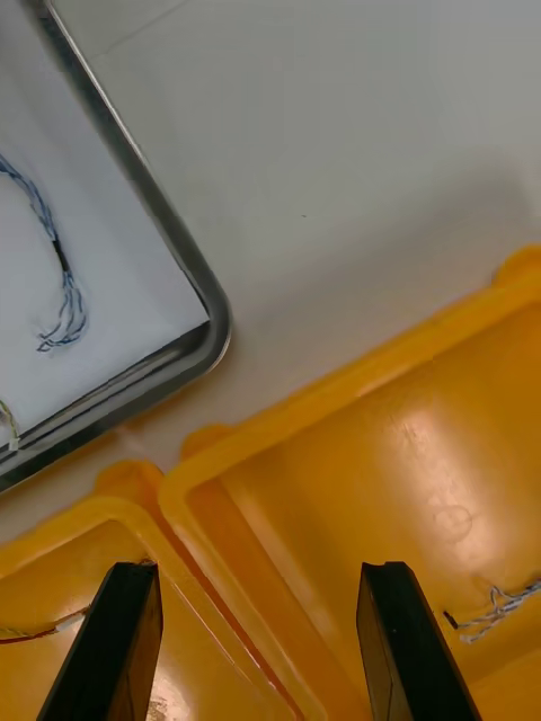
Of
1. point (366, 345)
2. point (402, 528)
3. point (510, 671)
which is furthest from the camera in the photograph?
point (510, 671)

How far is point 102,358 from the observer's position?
29.6cm

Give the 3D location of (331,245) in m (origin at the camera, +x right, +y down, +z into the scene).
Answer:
(0.046, -0.075, 0.290)

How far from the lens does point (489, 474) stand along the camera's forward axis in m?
0.33

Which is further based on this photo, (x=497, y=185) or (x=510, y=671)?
(x=510, y=671)

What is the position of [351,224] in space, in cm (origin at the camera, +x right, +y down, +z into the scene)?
(5.8, -8.8, 28.7)

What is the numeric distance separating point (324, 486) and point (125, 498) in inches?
5.68

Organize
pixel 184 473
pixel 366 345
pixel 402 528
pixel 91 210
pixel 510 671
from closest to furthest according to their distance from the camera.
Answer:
pixel 184 473, pixel 91 210, pixel 366 345, pixel 402 528, pixel 510 671

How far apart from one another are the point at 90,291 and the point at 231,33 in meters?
0.18

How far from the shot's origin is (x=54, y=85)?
10.20 inches

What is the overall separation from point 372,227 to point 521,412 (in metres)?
0.17

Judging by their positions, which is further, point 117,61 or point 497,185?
point 497,185

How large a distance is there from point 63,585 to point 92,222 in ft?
0.87

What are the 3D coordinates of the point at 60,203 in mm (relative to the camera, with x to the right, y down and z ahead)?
(-124, -97, 274)

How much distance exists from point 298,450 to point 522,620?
242mm

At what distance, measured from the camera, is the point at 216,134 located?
27.2 cm

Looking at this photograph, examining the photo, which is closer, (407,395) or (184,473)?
(184,473)

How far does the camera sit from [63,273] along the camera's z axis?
28.3 centimetres

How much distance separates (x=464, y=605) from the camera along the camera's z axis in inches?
13.93

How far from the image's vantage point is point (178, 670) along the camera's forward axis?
0.35 metres

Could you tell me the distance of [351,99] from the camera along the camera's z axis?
0.889ft

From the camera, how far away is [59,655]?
345 millimetres

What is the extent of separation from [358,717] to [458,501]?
191mm
